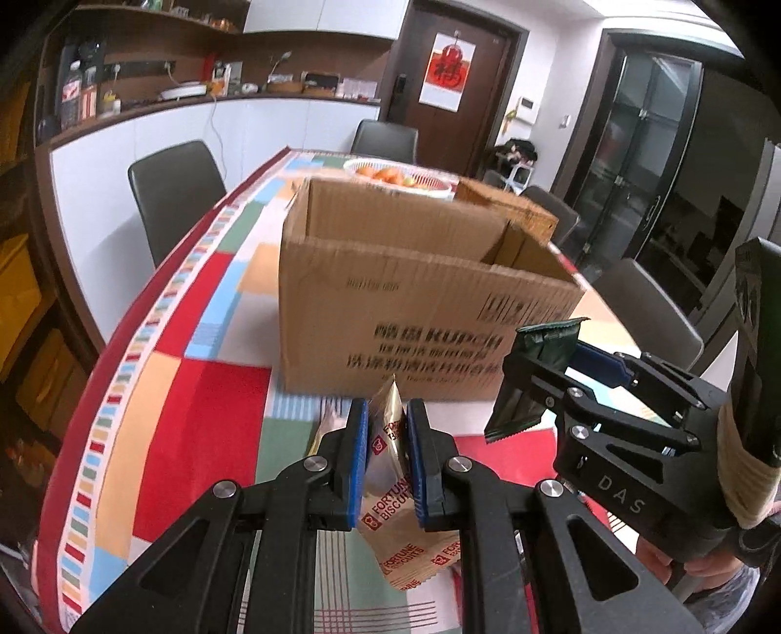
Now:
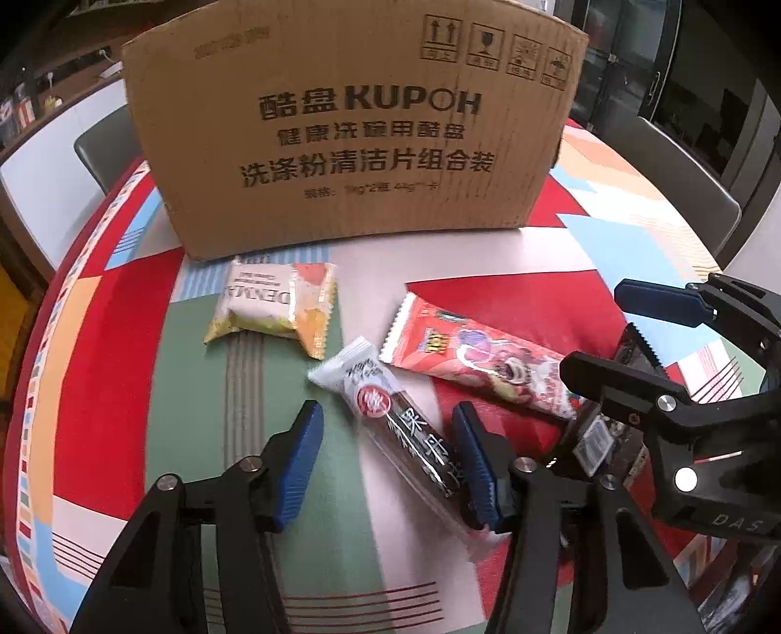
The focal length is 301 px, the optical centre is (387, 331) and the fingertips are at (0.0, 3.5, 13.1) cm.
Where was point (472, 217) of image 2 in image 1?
[476, 395]
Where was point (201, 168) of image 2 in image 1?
[323, 348]
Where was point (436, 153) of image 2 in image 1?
[466, 366]
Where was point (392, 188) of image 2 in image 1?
[434, 380]
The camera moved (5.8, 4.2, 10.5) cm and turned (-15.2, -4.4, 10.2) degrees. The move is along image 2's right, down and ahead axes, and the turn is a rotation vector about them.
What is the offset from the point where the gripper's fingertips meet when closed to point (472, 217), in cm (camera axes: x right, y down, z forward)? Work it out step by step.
In image 1: (476, 395)
Lens distortion: too large to triangulate
Estimated depth ≈ 17.5 cm
Right of the camera ≈ 5.4 cm
Down from the camera ≈ -7.2 cm
Offset = (right, down, depth) − fingertips = (5.4, -7.2, 17.5) − (0.0, 3.5, 13.1) = (5.4, -10.7, 4.4) cm
Between the fingers? no
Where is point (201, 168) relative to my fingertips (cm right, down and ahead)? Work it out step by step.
In image 1: (323, 348)
Lens distortion: too large to triangulate
Estimated depth ≈ 11.2 cm
Right of the camera ≈ -9.2 cm
Down from the camera ≈ -8.1 cm
Offset = (right, down, depth) − fingertips = (-9.2, -8.1, 11.2) − (0.0, 3.5, 13.1) = (-9.2, -11.6, -1.9) cm
Between the fingers? no
